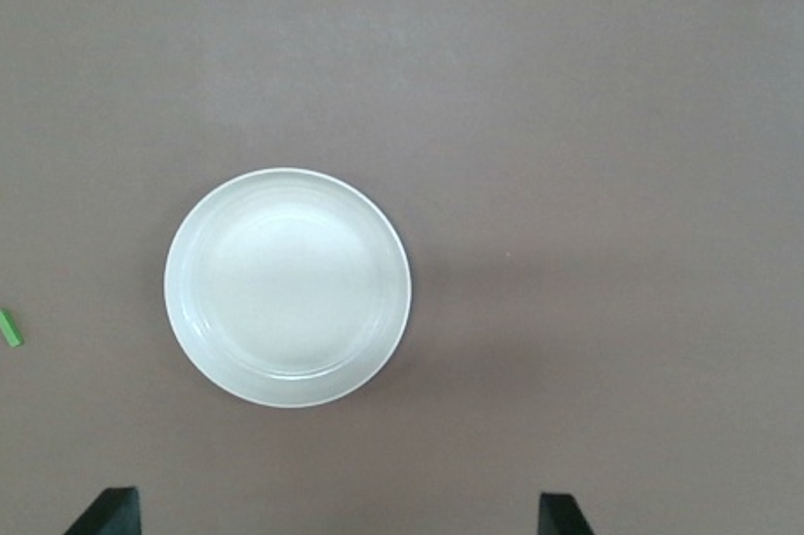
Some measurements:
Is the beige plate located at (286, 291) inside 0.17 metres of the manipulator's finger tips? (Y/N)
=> N
